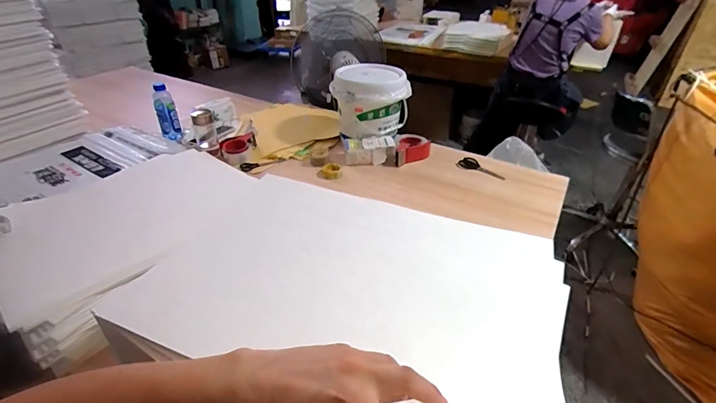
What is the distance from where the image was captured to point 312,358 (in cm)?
32.5

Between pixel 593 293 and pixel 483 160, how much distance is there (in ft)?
3.580

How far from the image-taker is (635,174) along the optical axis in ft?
5.995

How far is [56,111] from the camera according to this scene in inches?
52.47

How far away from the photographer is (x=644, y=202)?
1.546 meters

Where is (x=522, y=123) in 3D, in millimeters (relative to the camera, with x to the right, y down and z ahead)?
(989, -468, 2239)

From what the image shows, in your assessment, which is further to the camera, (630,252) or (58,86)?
(630,252)

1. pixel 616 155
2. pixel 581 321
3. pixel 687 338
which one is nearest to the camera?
pixel 687 338

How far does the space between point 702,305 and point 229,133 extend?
1859 millimetres

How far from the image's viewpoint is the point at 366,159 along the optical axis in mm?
1270

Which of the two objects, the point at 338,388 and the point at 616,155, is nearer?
the point at 338,388

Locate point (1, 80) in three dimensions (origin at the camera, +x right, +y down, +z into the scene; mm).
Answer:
(-1100, -372, 1146)

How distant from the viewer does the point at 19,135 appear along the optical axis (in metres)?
1.243

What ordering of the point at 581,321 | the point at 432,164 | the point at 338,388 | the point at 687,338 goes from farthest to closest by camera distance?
the point at 581,321
the point at 687,338
the point at 432,164
the point at 338,388

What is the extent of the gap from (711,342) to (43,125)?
2.540 metres

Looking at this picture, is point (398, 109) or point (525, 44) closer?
point (398, 109)

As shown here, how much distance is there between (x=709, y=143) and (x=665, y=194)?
10.58 inches

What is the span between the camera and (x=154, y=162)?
1.122 m

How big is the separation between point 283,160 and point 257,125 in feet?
1.281

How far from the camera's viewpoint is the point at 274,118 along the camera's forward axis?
1.628 m

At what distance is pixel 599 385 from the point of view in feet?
4.927

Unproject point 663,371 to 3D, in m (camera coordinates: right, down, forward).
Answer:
(1.246, 0.693, 1.514)

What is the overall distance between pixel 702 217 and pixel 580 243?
806mm
